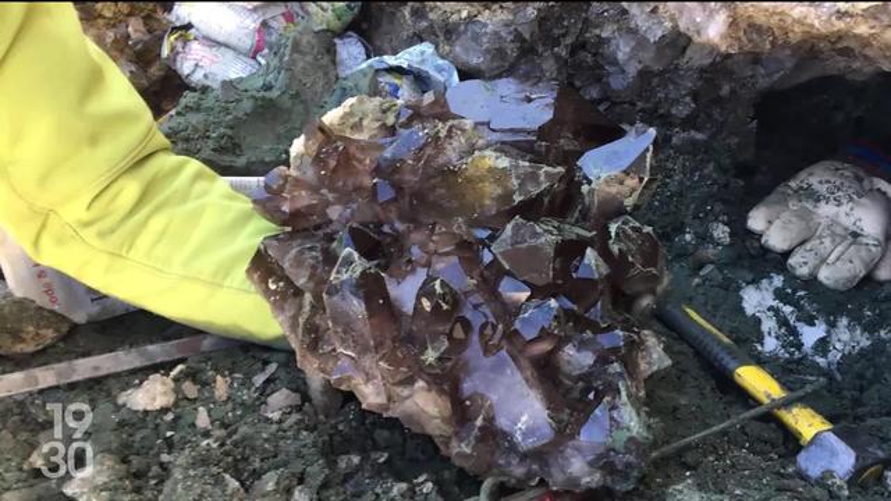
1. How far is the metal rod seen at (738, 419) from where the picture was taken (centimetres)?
Depth: 138.0 centimetres.
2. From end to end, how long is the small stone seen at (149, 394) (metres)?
That's around 0.051 metres.
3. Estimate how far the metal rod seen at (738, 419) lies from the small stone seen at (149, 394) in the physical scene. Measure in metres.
It's about 0.517 metres.
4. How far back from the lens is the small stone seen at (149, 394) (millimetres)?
1412 millimetres from the camera.
